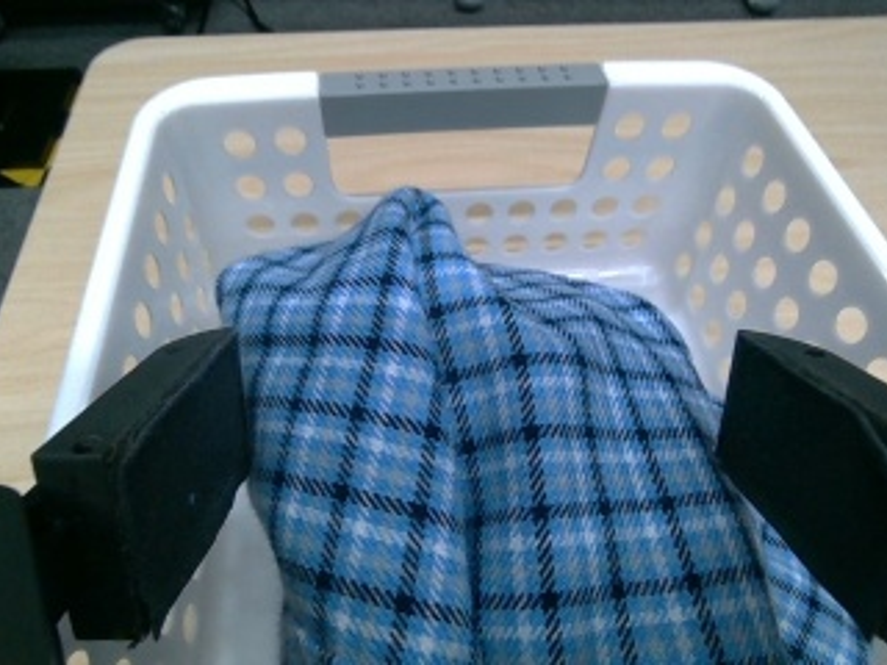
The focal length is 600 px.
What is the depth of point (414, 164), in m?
0.252
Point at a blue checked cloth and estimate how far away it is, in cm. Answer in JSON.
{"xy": [508, 522], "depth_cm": 8.1}
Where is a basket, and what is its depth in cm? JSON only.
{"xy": [708, 217], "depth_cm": 19.0}
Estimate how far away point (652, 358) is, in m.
0.105
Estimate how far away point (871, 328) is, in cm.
13.3
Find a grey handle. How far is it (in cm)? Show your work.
Pixel: (467, 98)
Endpoints: (323, 105), (605, 91)
Size in the image = sqrt((605 - 323)**2 + (105 - 91)**2) = 282 px
Actual size ~ 7.7 cm
Depth = focal length * actual size / size in the image = 600 * 7.7 / 282 = 16.4 cm
